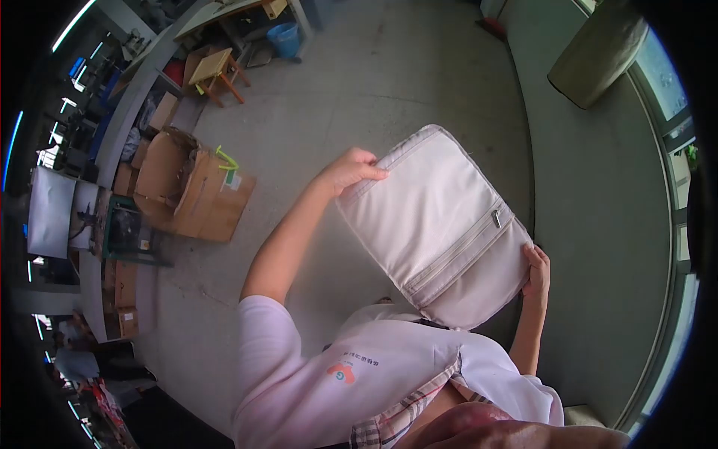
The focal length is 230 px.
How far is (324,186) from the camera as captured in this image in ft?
1.064

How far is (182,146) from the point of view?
48.03 inches

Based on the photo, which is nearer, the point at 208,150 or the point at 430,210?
the point at 430,210

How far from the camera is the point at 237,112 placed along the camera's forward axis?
169.1cm

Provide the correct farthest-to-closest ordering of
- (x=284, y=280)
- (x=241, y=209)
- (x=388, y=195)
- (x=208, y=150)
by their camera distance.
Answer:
(x=241, y=209), (x=208, y=150), (x=388, y=195), (x=284, y=280)

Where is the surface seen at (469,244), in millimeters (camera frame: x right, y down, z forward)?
(216, 42, 393)

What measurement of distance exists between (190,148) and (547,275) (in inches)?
73.74

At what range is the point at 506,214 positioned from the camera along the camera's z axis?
387 mm

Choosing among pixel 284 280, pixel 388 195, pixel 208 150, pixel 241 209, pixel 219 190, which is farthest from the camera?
pixel 241 209

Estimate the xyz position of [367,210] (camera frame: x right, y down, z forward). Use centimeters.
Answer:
(2.1, -2.0, 37.4)

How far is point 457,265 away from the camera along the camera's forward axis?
0.390 metres

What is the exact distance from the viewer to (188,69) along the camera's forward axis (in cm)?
150.7

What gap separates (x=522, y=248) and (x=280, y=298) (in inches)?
17.47

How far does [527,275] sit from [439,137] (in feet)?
1.056

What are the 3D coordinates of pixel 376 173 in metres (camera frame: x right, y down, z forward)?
(0.033, -0.077, 0.353)

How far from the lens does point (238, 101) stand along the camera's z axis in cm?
164.3

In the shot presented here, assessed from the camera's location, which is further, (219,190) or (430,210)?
(219,190)

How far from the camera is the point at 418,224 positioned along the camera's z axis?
15.07 inches

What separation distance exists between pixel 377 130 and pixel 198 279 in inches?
68.73

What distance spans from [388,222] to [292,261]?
0.166 metres

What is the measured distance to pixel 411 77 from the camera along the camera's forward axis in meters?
1.387

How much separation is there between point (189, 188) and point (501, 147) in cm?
189.1

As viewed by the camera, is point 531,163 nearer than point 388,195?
No
